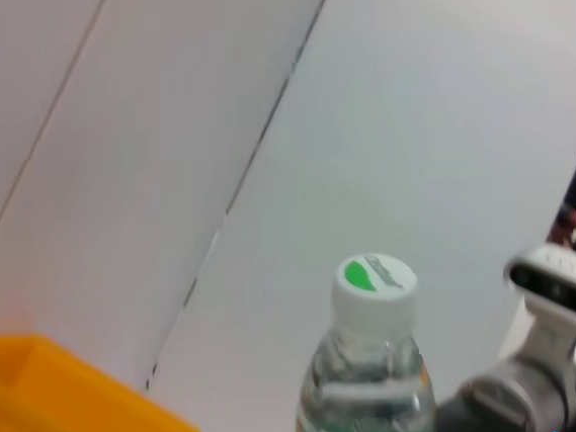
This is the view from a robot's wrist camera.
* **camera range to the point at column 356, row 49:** 86.5 cm.
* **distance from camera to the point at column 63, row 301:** 60.1 cm.
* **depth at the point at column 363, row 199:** 83.9 cm.
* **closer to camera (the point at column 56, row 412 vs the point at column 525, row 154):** The point at column 56, row 412.
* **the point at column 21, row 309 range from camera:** 54.9 cm.
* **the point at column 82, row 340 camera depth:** 66.4 cm.
